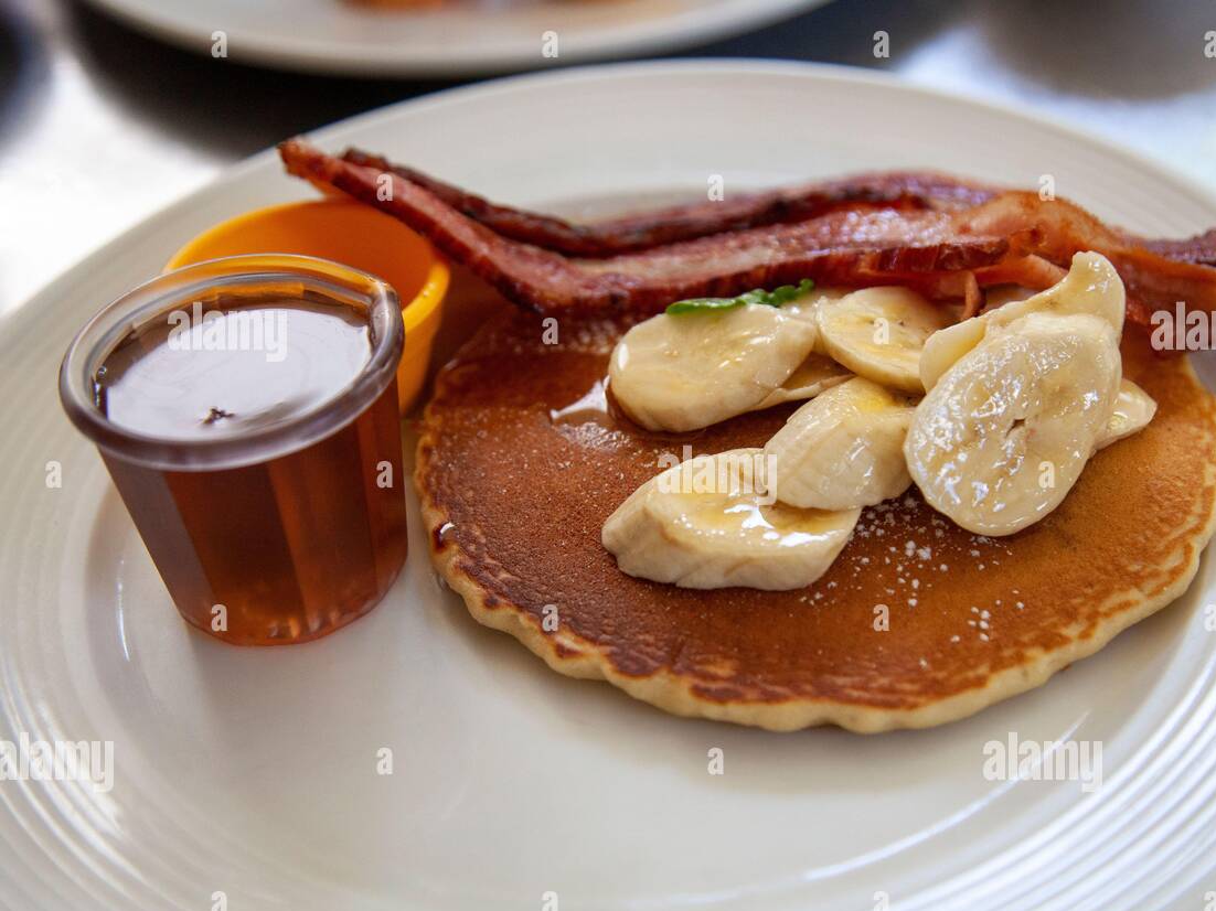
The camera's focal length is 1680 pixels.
- The banana slice seen at (x=1023, y=405): how wide in cm?
- 3.2 cm
- Give the true size of the green herb garnish seen at (x=745, y=299) along its longest axis. [cm]
- 2.9 cm
- Okay, and how long is the banana slice seen at (x=1023, y=405) in cm?
- 5.2 cm
- Which of the crispy bacon seen at (x=832, y=242) and the pancake seen at (x=817, y=635) is at the greater distance from the camera?
- the crispy bacon
